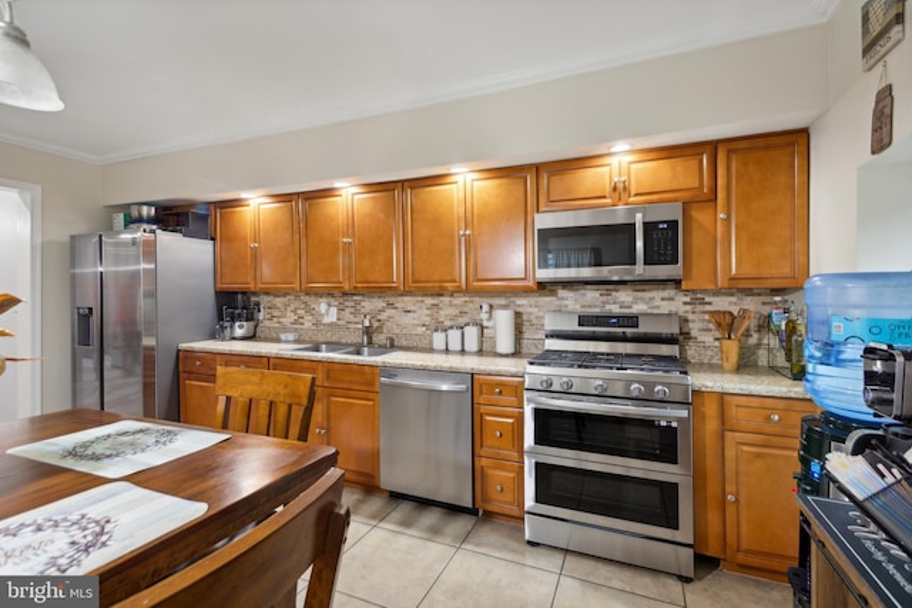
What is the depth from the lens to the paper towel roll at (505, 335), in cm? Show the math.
Edge pixels: (504, 308), (505, 355)
True span across the view ≈ 31.4 cm
Span in the image = √((505 − 504)² + (355 − 308)²) = 47 px
Focal length ≈ 420 px
Depth = focal length × true span ÷ span in the image = 420 × 31.4 ÷ 47 = 280.6 cm
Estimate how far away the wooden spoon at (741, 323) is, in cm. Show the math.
Edge pixels: (747, 308), (735, 339)
True span across the view ≈ 17.8 cm
Span in the image = √((747 − 735)² + (339 − 308)²) = 33 px
Depth = focal length × true span ÷ span in the image = 420 × 17.8 ÷ 33 = 226.5 cm
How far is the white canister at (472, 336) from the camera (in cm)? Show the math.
Edge pixels: (472, 323), (472, 353)
True span across the view ≈ 21.5 cm
Span in the image = 353 − 323 = 30 px
Depth = focal length × true span ÷ span in the image = 420 × 21.5 ÷ 30 = 301.0 cm
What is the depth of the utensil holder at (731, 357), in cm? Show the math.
Edge pixels: (730, 338), (730, 372)
True span across the view ≈ 17.9 cm
Span in the image = 372 − 338 = 34 px
Depth = focal length × true span ÷ span in the image = 420 × 17.9 ÷ 34 = 221.1 cm
